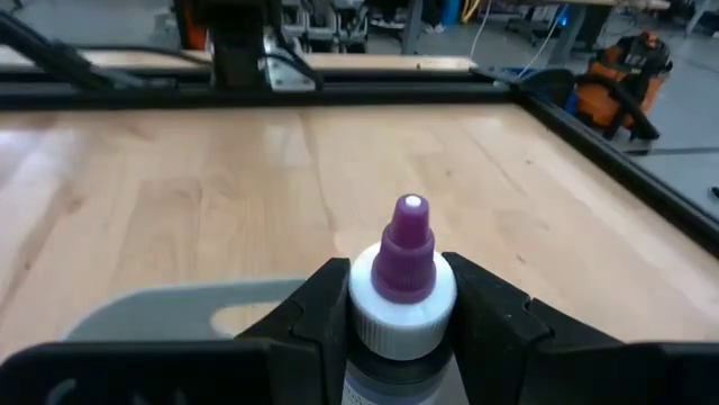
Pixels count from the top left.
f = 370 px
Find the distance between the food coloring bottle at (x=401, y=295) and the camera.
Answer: The food coloring bottle at (x=401, y=295) sits about 8.1 cm away.
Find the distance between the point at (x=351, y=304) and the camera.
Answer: The point at (x=351, y=304) sits about 8.7 cm away.
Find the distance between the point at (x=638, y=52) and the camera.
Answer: The point at (x=638, y=52) sits about 209.4 cm away.
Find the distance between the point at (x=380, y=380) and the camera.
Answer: The point at (x=380, y=380) sits about 8.5 cm away.
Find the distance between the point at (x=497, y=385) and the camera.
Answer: The point at (x=497, y=385) sits about 6.9 cm away.
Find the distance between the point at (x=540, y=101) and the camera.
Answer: The point at (x=540, y=101) sits about 47.2 cm away.
